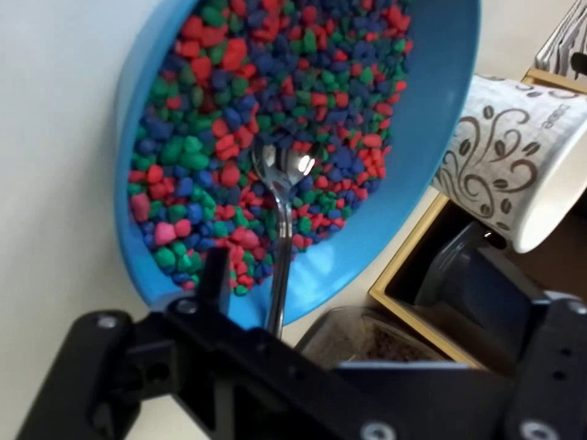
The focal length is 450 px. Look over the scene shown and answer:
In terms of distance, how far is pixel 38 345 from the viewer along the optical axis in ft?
0.669

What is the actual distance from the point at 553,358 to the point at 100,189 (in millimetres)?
166

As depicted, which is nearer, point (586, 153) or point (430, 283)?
point (586, 153)

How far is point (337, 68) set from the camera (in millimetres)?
186

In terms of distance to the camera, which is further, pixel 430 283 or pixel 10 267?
pixel 430 283

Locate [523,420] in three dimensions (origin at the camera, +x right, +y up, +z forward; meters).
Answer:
(0.036, -0.032, 0.074)

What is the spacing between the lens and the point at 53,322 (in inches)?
7.97

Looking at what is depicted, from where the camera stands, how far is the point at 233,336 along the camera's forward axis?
0.096 m

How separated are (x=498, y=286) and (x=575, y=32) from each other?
1.292 feet

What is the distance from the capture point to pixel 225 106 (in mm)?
163

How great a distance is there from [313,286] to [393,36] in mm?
123

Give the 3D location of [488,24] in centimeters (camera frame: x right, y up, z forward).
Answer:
(13.9, 14.0, 33.1)

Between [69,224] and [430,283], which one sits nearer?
[69,224]

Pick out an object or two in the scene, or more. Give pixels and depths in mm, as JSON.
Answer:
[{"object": "silver spoon", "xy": [284, 232], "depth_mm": 202}, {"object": "blue bowl", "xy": [351, 263], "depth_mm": 240}]

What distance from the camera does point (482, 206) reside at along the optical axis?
0.246 metres

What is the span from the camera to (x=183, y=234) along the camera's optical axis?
0.167m

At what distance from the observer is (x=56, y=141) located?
16.1cm
